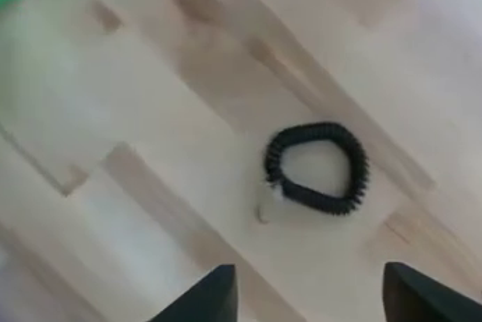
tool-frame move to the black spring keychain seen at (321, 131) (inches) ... 1 right; 0 up; 6 forward
